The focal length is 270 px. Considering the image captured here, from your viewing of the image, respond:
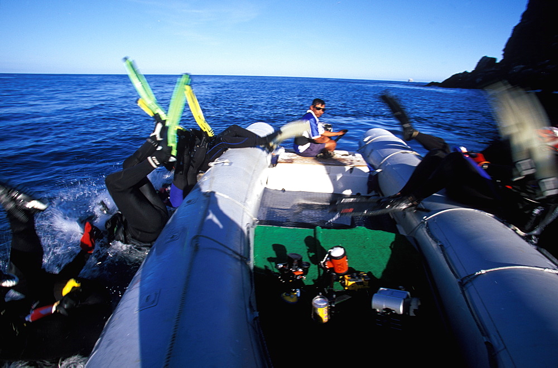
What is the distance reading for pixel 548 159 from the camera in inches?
91.9

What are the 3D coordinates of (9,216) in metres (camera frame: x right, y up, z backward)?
(-2.48, -0.30, -2.52)

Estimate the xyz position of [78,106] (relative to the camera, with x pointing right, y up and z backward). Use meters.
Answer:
(-12.48, 4.81, -17.02)

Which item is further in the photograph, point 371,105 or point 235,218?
point 371,105

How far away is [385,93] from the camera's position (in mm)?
5160

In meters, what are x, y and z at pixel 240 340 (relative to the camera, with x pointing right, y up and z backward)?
(-0.24, -0.98, -1.71)

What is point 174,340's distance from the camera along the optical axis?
1.55 metres

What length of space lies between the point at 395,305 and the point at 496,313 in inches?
25.0

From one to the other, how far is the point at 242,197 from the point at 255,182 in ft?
2.26

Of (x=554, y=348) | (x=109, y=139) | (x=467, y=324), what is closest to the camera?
(x=554, y=348)

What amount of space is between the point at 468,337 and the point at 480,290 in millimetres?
333

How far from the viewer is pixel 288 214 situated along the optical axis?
4223mm

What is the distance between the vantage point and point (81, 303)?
2.48 m

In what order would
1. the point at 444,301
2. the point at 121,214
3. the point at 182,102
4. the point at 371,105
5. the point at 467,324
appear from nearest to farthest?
the point at 467,324
the point at 444,301
the point at 121,214
the point at 182,102
the point at 371,105

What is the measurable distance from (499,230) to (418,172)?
1.12m

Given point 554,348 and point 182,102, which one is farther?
point 182,102

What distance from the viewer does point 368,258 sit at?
280cm

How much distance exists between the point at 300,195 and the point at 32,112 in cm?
1689

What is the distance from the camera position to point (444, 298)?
2.35m

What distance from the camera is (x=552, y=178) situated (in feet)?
7.43

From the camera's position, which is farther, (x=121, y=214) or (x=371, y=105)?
(x=371, y=105)

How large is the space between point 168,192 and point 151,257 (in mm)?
2886

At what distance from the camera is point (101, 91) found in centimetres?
2762
